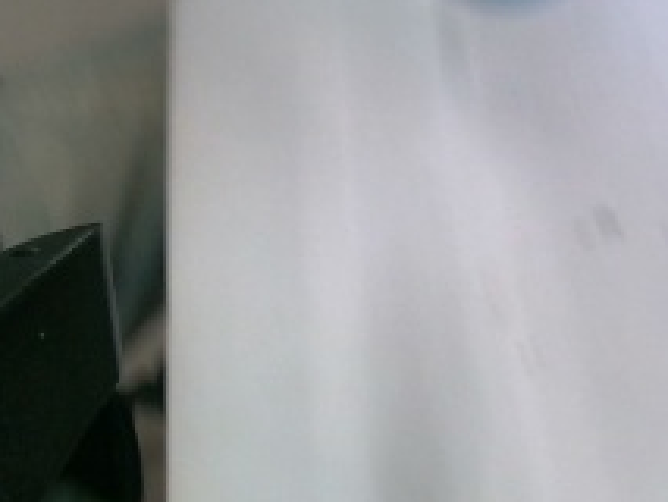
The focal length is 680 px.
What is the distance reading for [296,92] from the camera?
0.938 ft

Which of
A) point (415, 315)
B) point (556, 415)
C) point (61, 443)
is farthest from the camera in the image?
point (415, 315)

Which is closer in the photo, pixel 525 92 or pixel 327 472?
pixel 327 472

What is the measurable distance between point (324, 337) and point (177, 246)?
68 mm

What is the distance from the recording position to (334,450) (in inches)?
8.70

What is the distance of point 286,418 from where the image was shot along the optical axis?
22.7 cm

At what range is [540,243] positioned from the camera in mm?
241

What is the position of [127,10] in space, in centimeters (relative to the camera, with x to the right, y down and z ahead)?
(-39.4, -46.1, 130.6)

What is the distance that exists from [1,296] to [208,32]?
0.26 m

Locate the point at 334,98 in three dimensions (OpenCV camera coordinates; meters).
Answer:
(0.000, -0.064, 0.282)

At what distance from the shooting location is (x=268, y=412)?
22.9 centimetres

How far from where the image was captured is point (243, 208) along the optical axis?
26.5cm

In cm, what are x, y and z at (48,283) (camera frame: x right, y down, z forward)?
(-3.3, 0.4, 8.1)

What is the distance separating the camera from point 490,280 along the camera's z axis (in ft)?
0.78

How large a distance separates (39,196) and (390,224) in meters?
0.26

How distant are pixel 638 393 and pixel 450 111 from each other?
12.7 centimetres

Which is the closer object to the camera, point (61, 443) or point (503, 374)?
point (61, 443)

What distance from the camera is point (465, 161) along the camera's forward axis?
0.853 ft

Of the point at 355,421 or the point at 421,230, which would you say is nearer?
the point at 355,421

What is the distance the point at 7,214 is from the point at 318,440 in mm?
285

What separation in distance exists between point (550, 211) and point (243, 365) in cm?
12.3

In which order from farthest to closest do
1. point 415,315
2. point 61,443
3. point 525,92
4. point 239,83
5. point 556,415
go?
point 239,83 > point 525,92 > point 415,315 > point 556,415 > point 61,443

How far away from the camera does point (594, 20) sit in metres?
0.28
